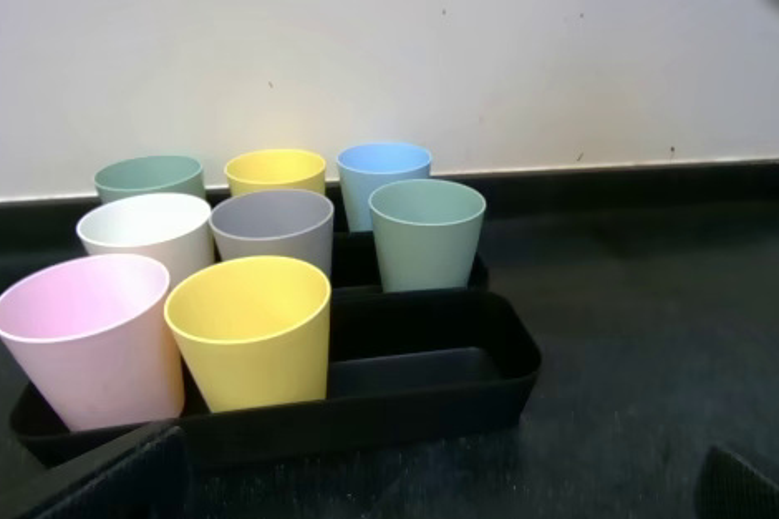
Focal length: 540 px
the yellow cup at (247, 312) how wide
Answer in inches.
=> 2.6
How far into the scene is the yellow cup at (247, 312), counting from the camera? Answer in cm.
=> 29.4
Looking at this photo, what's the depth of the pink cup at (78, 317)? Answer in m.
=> 0.274
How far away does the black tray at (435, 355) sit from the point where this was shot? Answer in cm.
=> 35.4
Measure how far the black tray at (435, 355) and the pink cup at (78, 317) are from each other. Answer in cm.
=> 20.4
